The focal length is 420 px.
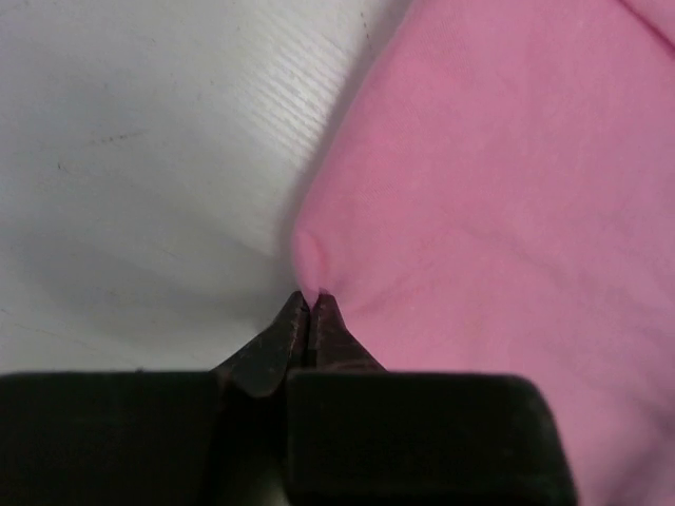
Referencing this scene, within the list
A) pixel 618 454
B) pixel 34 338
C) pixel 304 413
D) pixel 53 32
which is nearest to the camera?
pixel 304 413

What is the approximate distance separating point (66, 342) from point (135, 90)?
0.084m

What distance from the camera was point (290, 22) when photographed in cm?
11.7

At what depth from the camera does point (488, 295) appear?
172 millimetres

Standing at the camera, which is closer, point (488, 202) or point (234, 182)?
point (234, 182)

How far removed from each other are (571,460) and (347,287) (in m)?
0.187

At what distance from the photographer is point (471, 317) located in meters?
0.174

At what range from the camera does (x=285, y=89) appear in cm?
12.3

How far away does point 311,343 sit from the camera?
0.099 meters

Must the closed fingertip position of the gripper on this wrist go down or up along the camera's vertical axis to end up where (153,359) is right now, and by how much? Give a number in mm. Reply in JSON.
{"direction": "down", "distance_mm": 20}

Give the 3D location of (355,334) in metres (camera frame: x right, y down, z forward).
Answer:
(0.010, 0.030, 0.160)

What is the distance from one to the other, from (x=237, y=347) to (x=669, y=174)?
0.621 feet

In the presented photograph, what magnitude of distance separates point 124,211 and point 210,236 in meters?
0.026

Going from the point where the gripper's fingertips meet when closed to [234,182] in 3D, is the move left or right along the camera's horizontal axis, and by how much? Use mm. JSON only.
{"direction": "left", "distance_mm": 24}

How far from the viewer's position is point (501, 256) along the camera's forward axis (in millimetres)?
166

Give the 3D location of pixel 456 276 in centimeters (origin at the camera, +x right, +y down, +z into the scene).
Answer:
(5.0, 0.8, 16.4)

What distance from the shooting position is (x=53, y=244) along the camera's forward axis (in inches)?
4.86

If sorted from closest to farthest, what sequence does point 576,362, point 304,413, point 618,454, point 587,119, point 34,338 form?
point 304,413, point 34,338, point 587,119, point 576,362, point 618,454

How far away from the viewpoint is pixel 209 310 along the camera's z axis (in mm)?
144

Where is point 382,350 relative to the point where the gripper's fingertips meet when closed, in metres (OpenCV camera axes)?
(0.027, 0.021, 0.017)

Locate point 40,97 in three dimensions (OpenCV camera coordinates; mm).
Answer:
(-77, -43, 109)

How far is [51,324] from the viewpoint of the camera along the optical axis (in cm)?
13.2

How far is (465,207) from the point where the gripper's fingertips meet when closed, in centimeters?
6.6

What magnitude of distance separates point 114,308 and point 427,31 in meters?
0.133

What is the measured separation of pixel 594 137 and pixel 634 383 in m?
0.144

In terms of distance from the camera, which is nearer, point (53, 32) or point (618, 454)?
point (53, 32)
